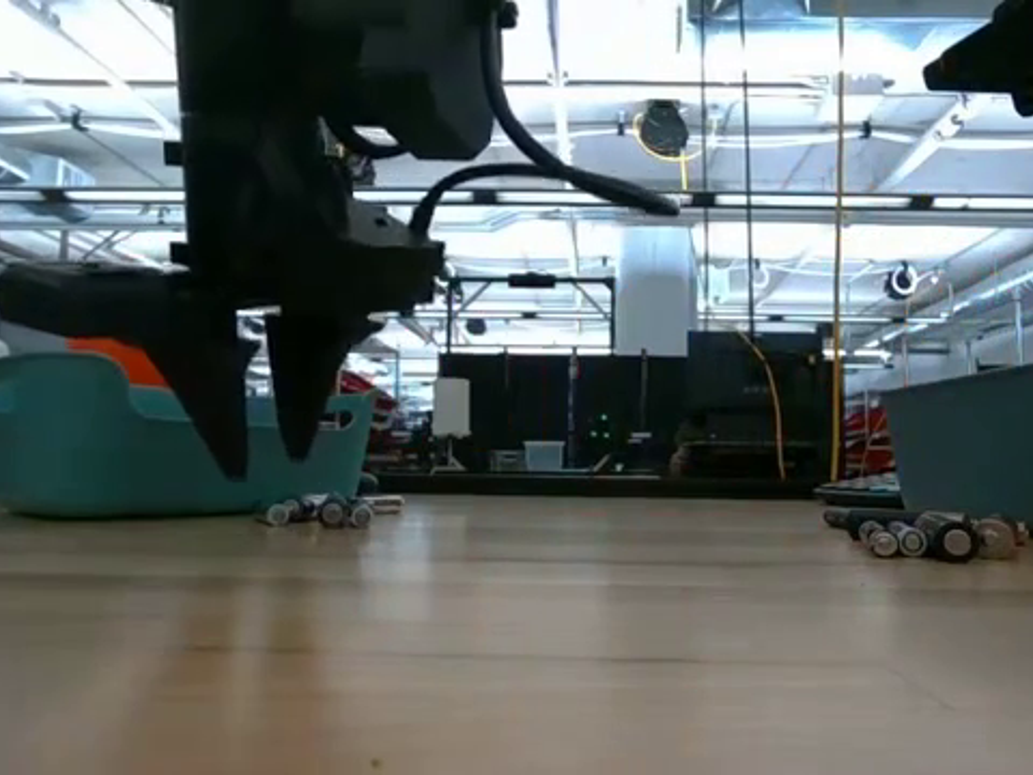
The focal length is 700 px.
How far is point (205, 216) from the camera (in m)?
0.28
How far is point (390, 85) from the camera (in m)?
0.25
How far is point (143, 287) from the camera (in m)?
0.24
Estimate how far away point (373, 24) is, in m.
0.24
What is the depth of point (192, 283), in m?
0.28
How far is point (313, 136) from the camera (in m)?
0.29
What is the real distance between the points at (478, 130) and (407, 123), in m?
0.03
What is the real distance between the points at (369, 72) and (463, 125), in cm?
3.7
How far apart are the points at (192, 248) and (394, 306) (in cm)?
8.9
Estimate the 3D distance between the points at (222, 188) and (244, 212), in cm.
1.8
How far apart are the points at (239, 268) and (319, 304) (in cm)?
4.0
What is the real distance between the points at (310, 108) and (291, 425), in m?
0.15
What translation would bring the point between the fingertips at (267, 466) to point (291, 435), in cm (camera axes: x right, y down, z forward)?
0.6, -1.4, 1.3
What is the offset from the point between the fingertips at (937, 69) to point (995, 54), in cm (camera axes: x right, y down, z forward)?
1.5, 0.2, -1.8
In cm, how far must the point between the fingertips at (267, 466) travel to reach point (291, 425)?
2.3
